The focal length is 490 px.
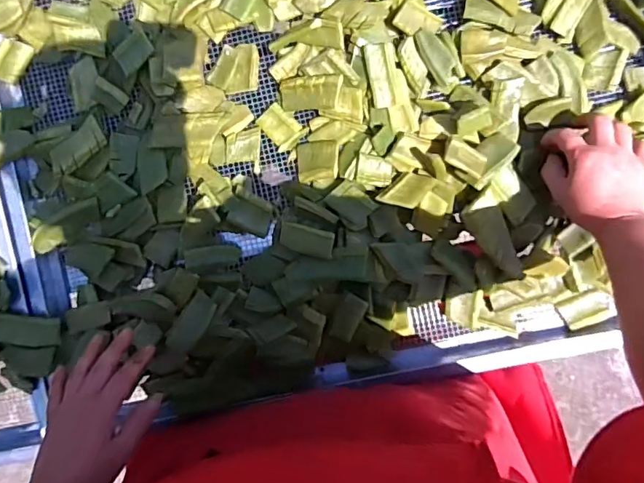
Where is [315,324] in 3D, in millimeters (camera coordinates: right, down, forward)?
(-7, 86, 552)

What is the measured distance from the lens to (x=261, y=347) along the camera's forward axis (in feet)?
1.834

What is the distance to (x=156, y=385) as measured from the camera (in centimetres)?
55.7

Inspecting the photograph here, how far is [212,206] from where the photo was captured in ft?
1.744

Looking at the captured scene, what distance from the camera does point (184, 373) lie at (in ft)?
1.826

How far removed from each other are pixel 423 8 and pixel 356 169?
0.619 ft

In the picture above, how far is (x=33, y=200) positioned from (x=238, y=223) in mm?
230

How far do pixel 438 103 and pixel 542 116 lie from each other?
0.108 metres

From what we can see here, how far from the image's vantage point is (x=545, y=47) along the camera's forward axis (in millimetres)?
508

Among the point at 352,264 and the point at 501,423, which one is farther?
the point at 352,264

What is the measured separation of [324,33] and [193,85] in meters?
0.157

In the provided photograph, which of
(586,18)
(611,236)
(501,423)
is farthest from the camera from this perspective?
(586,18)

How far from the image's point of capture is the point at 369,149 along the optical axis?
53.0cm

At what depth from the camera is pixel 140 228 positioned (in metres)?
0.546

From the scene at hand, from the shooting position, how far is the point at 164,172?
54.5 cm

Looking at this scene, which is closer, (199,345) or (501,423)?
(501,423)

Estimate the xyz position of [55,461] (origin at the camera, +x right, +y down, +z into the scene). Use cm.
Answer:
(-20.3, 16.4, 40.1)

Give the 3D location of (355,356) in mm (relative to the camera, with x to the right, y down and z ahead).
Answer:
(37, 124, 570)

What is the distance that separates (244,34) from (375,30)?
14.8 centimetres

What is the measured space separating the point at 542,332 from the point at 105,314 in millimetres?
484

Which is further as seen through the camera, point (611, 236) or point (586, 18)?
point (586, 18)

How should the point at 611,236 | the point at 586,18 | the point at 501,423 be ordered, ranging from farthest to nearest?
the point at 586,18
the point at 501,423
the point at 611,236

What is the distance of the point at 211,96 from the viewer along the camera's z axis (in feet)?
1.765
